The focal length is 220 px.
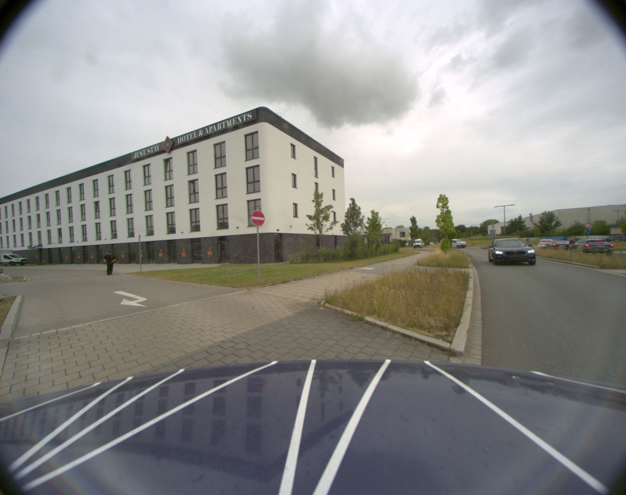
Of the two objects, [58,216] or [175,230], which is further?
[58,216]

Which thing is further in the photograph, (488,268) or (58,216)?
(58,216)

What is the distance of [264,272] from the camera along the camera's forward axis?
43.1 feet

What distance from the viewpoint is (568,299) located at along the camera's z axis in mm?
5903

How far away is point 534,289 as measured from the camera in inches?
284

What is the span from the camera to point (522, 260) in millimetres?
13086

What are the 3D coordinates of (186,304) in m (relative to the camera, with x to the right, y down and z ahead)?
(-3.63, 1.54, 6.22)

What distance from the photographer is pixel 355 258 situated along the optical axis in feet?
63.8

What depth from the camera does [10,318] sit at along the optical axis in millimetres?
5447

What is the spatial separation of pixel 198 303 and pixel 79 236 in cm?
4463

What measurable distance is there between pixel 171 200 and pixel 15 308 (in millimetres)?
21890

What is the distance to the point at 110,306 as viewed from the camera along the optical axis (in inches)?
261

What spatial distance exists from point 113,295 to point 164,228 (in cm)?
2086

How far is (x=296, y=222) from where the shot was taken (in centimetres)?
2366

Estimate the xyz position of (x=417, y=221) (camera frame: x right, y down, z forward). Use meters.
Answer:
(22.80, -6.40, 48.71)

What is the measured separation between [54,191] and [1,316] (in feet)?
163

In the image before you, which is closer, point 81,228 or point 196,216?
point 196,216

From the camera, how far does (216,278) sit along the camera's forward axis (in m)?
11.6

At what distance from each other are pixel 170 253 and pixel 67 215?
2800cm

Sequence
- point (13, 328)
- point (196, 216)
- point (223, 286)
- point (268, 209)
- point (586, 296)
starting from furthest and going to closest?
point (196, 216)
point (268, 209)
point (223, 286)
point (586, 296)
point (13, 328)

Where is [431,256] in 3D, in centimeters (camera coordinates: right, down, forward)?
(963, 50, 1803)

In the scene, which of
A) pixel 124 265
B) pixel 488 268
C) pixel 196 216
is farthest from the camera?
pixel 124 265

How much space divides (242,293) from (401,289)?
5.42m
